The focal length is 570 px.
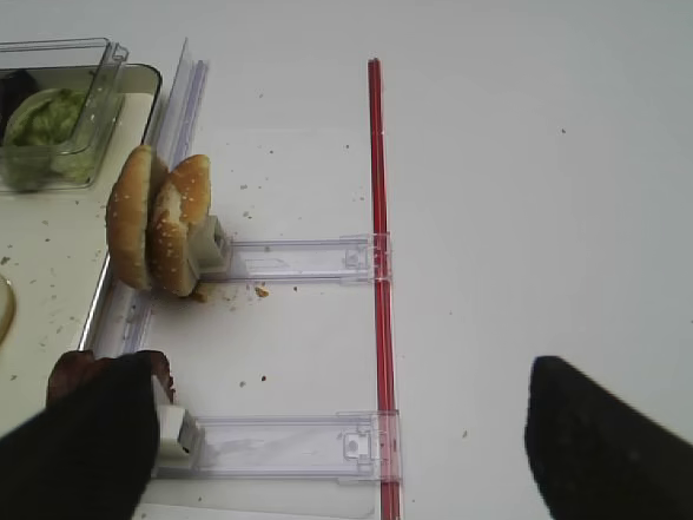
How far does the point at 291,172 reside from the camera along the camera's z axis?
1.511ft

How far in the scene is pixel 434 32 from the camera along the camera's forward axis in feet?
1.836

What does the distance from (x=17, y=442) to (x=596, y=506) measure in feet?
0.288

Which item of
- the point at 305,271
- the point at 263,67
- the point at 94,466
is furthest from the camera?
the point at 263,67

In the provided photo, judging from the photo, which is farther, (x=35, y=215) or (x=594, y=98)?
(x=594, y=98)

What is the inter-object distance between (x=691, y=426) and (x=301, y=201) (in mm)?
291

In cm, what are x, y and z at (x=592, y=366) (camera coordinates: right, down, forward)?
(15.0, 6.5, 35.8)

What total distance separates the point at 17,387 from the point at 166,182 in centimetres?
15.8

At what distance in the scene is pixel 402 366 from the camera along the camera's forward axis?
36.2 cm

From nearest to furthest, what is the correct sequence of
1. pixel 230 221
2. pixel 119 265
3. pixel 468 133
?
pixel 119 265
pixel 230 221
pixel 468 133

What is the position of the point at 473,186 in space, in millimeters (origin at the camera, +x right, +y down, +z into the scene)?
(98, -57, 444)

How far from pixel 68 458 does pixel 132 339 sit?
311 millimetres

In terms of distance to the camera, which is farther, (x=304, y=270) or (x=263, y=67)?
(x=263, y=67)

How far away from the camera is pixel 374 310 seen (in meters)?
0.385

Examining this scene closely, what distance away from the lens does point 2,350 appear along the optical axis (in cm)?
37.6

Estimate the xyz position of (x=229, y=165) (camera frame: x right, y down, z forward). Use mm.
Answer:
(-96, -77, 467)

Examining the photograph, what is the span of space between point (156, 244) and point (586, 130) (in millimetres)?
352

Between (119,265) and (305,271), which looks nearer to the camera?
(119,265)

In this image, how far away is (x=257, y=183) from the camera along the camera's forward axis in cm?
45.5

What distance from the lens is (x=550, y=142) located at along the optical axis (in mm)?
468

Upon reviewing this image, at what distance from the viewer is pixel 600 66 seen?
52.0cm

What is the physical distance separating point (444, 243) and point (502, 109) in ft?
0.510

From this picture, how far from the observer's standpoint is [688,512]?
0.069 m
